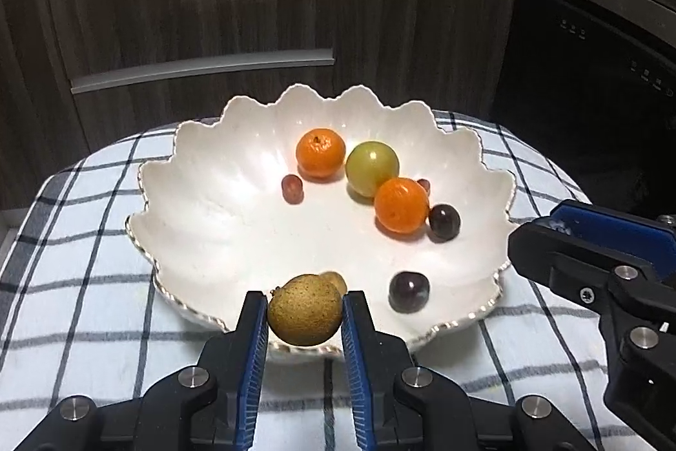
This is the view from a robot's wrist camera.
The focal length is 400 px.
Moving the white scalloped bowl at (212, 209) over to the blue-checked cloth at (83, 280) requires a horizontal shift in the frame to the left.
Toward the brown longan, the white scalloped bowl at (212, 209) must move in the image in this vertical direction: down.
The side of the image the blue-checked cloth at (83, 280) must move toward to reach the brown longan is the right.
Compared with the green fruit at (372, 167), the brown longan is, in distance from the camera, closer.
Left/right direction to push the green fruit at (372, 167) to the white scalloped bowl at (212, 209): left.
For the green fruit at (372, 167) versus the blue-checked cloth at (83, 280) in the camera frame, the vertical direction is up.
